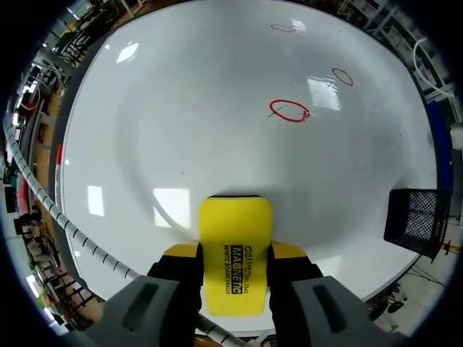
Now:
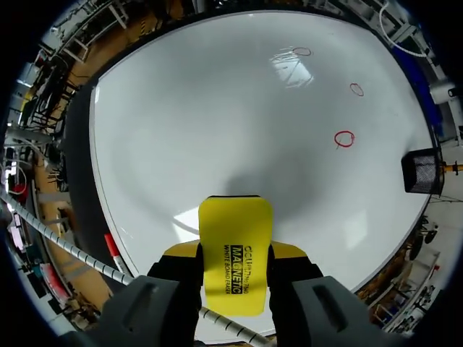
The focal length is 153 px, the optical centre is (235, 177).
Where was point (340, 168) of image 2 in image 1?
[262, 140]
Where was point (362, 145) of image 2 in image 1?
[320, 131]
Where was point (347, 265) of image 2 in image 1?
hidden
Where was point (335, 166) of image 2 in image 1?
[253, 135]
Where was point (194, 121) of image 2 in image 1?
[141, 66]
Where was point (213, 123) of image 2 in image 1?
[150, 69]
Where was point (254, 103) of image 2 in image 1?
[190, 56]
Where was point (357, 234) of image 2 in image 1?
hidden
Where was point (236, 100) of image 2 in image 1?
[178, 53]
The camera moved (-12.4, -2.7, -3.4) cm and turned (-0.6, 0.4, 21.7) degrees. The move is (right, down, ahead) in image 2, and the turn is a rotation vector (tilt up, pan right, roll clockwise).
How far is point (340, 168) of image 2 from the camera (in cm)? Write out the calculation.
In image 1: (262, 140)
Lens distortion: too large to triangulate
Depth ~ 15.9 cm
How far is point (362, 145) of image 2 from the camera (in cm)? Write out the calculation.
In image 1: (320, 131)
Lens distortion: too large to triangulate
Depth ~ 15.9 cm
